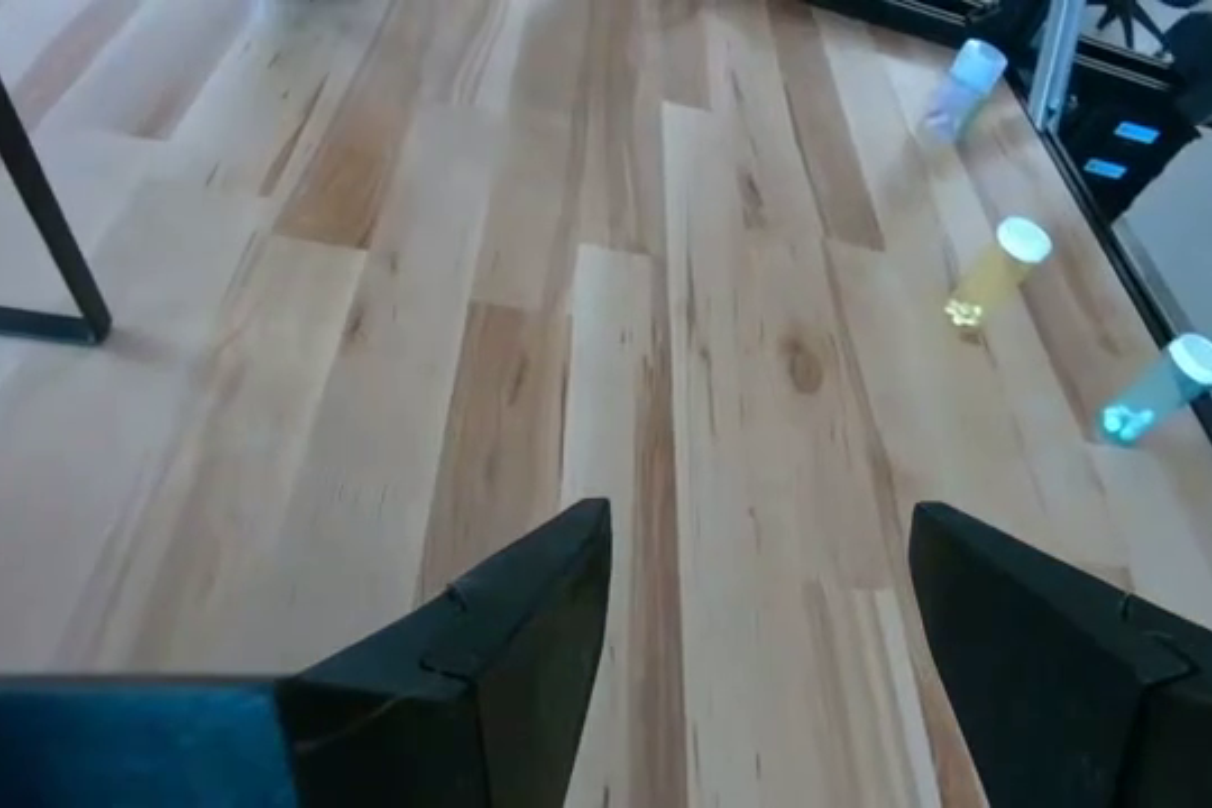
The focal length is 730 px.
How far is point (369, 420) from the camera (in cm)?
26.3
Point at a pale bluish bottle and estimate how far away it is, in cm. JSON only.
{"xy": [1190, 369], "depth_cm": 34.3}
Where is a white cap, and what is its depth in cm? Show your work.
Pixel: (1022, 236)
Opposite edges: (1004, 221), (1042, 259)
Apparent span = sqrt((1042 - 1004)^2 + (259 - 221)^2) = 54 px
Physical span: about 2.7 cm
Depth = focal length * physical span / apparent span = 730 * 2.7 / 54 = 36.5 cm
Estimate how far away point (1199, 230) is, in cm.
262.7
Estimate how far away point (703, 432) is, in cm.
30.6
